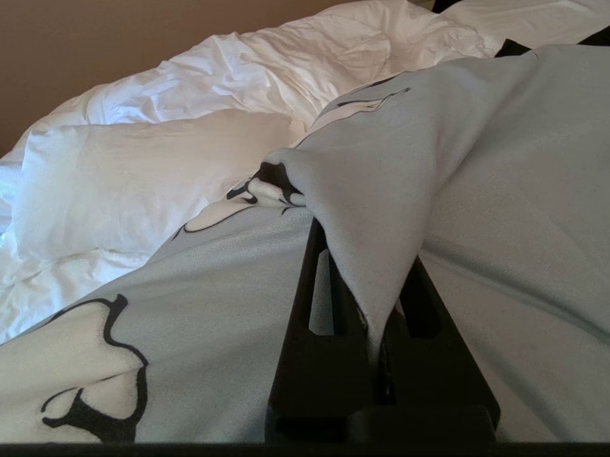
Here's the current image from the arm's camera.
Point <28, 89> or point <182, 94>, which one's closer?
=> point <182, 94>
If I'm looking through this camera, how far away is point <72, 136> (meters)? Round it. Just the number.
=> 1.1
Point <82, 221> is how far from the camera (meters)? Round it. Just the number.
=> 1.0
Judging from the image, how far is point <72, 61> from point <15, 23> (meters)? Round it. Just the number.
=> 0.3
